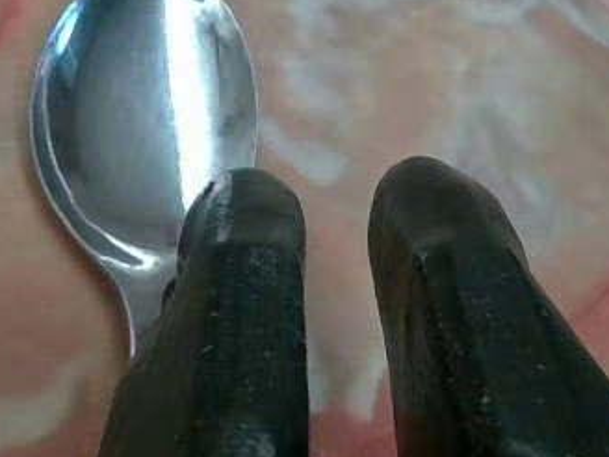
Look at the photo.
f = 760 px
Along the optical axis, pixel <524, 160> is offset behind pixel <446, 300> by 5 in.
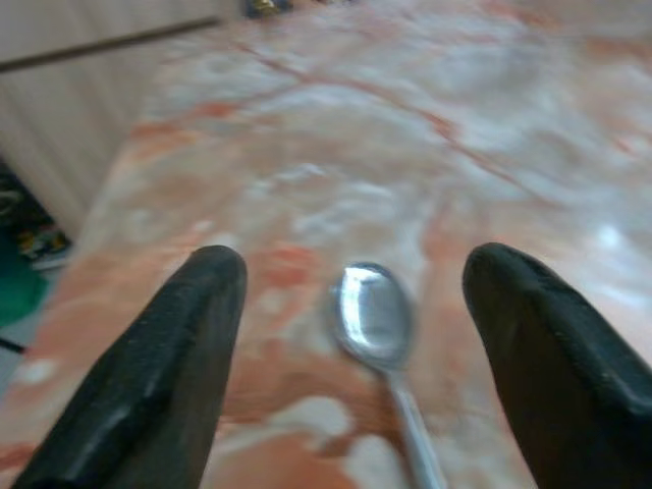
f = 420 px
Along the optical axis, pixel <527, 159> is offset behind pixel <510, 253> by 9 in.
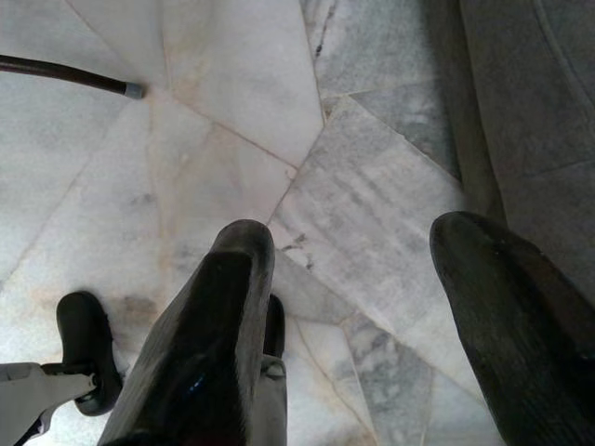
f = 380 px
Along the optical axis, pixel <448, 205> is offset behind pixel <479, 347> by 23 in.
